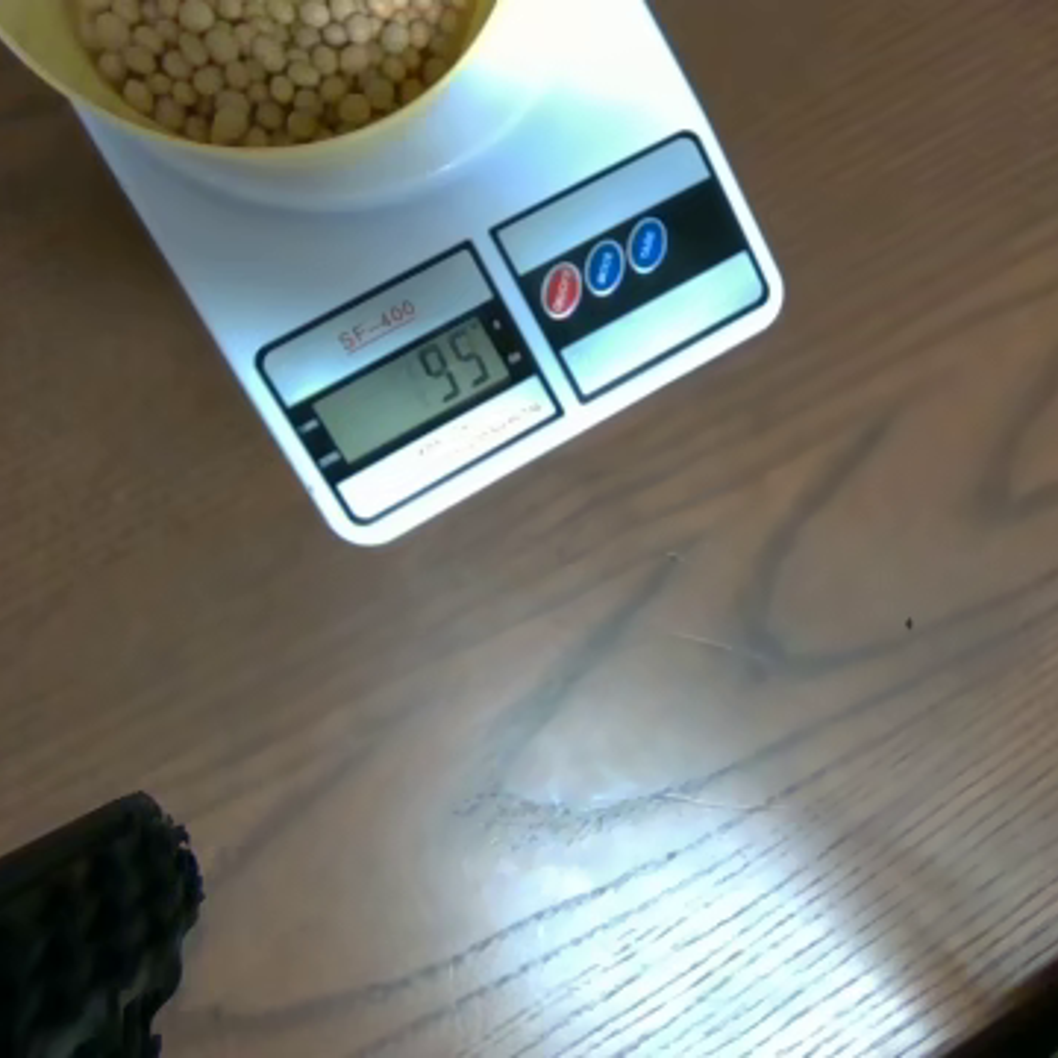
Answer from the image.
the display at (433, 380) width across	2 centimeters
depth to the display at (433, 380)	27 centimeters
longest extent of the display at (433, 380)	5 centimeters
